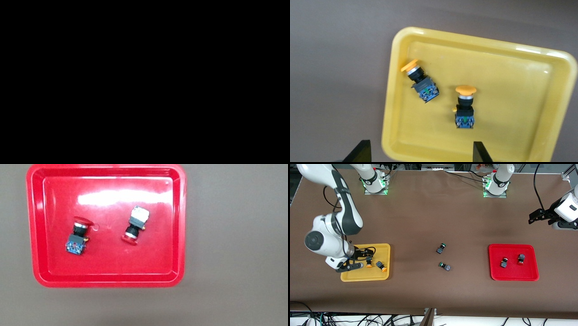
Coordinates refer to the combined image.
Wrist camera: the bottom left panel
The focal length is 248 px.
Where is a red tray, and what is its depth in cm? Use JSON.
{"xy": [107, 166], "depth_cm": 50.1}
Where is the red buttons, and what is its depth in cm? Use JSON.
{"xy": [78, 238], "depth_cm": 52.4}
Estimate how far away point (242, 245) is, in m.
0.561
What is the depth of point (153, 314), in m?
0.586
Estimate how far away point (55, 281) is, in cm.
54.5
